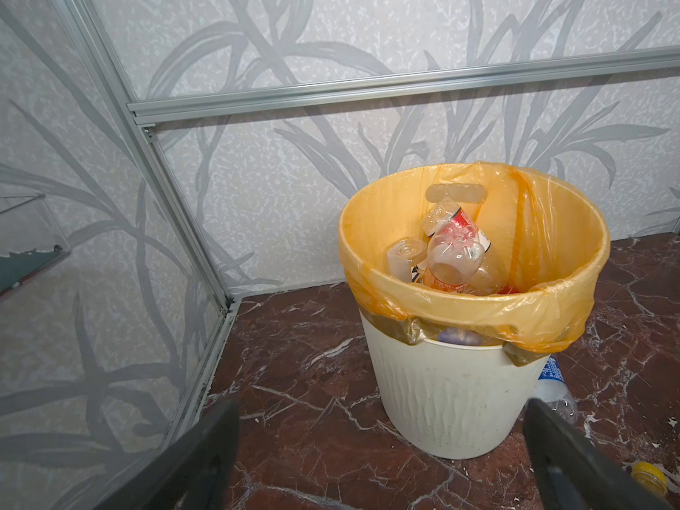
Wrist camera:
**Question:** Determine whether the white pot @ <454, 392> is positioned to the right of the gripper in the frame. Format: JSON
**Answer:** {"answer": true}

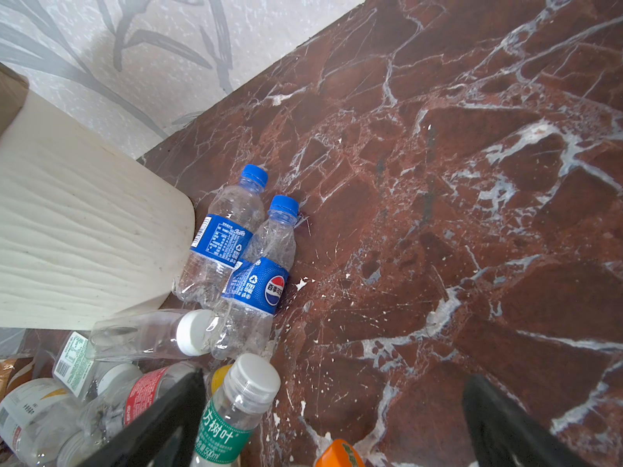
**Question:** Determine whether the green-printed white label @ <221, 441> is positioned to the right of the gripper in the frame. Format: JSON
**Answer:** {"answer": false}

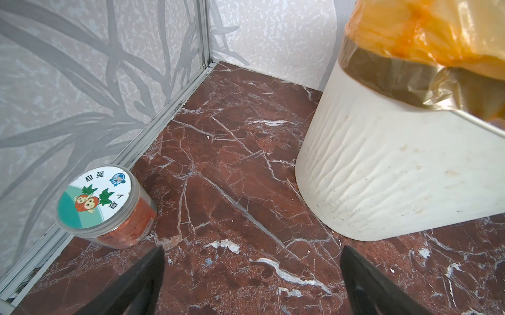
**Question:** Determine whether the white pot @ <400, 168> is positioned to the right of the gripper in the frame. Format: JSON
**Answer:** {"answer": true}

